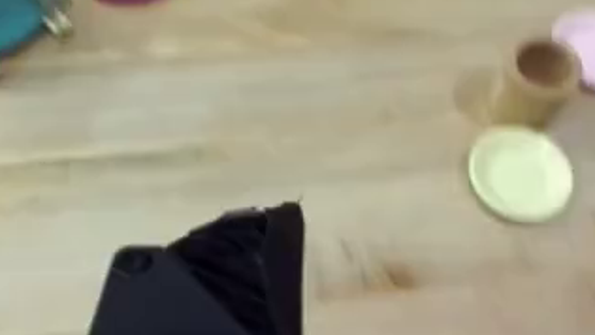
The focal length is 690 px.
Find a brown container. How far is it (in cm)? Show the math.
Pixel: (539, 83)
Edges: (526, 125), (550, 40)
Size in pixels = √((550 − 526)² + (125 − 40)²) = 88 px
True size ≈ 6.7 cm
Depth = focal length × true size ÷ size in pixels = 690 × 6.7 ÷ 88 = 52.5 cm
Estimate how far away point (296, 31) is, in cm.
59.4
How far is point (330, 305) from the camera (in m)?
0.484
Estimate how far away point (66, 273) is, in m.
0.488
